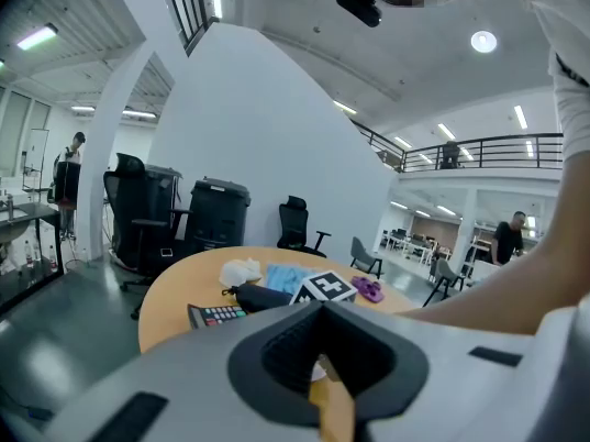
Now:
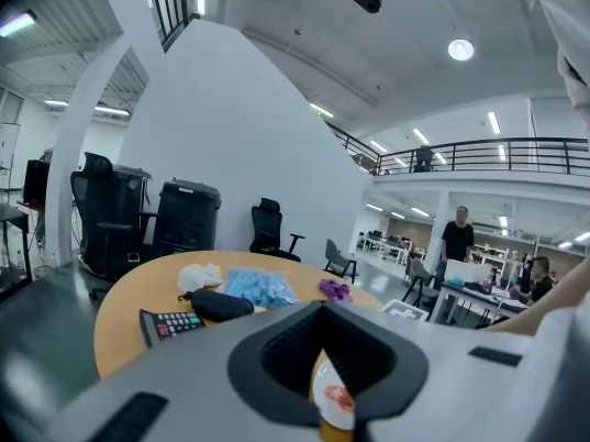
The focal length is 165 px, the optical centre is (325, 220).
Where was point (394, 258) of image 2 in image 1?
[418, 258]
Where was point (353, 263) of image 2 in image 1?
[378, 261]
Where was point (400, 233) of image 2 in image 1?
[425, 232]
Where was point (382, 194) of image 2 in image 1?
[408, 191]
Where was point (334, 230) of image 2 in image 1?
[360, 228]
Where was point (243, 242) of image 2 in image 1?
[271, 238]
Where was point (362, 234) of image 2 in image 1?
[385, 233]
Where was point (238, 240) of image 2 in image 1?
[267, 236]
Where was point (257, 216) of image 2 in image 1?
[285, 213]
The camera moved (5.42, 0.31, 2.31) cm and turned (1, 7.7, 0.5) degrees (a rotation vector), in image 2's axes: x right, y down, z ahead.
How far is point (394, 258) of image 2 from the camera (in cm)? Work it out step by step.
In image 1: (418, 258)
Lens distortion: too large to triangulate
Depth by eye ≈ 509.8 cm
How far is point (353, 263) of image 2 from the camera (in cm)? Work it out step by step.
In image 1: (378, 261)
Lens distortion: small
With the camera's turn undone = (378, 261) rotated by (-1, -7.7, -0.5) degrees = (355, 262)
Shift in x = 355 − 353 = 2 px, too small to triangulate
Depth by eye ≈ 210.9 cm
